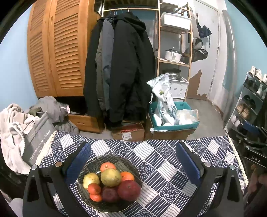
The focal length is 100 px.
The distance between the camera and point (162, 63) comes out to 36.7 in.
The vector from the bowl at (133, 167) to point (180, 34) has a length of 46.6 in.
The estimated depth of the bowl at (133, 167) from the camera is 13.6 in.
The range from the camera to point (60, 134) is 18.7 in.
The distance between the lens and point (181, 69) is 38.4 in.
Between point (143, 184) and point (91, 186), the one closer to the camera is point (91, 186).
The camera is separated from point (180, 34) by 29.0 in.
